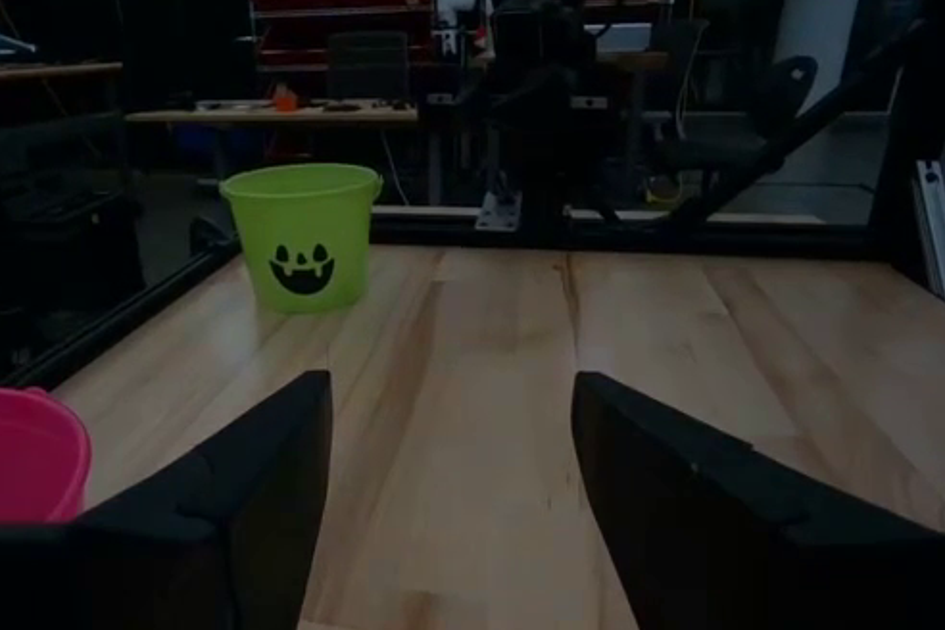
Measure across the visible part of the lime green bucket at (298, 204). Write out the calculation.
Physical size: about 11.8 cm
Edge pixels: (241, 238), (367, 238)
Size in pixels = 367 - 241 = 126 px
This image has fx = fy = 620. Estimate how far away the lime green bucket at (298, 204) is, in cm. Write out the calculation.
Distance from the camera = focal length * physical size / size in pixels = 620 * 11.8 / 126 = 58.1 cm
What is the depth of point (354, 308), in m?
0.60
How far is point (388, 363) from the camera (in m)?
0.50
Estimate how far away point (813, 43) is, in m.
4.37
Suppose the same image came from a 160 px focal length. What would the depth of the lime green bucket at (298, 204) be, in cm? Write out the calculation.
Distance from the camera = focal length * physical size / size in pixels = 160 * 11.8 / 126 = 15.0 cm
